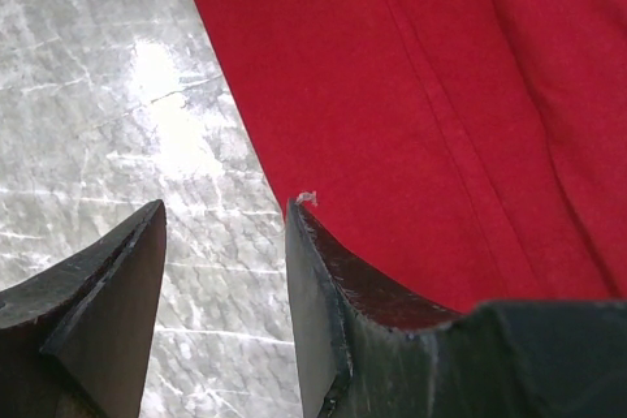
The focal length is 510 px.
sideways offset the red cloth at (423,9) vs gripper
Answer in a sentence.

With respect to the gripper tips, the lateral displacement of the red cloth at (423,9) is 10.6 cm to the right.

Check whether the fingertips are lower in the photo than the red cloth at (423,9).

Yes.

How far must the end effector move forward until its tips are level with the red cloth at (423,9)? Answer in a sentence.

The forward offset of the red cloth at (423,9) from the gripper's fingertips along the approach axis is 16.3 cm.

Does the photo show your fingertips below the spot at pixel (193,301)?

No.

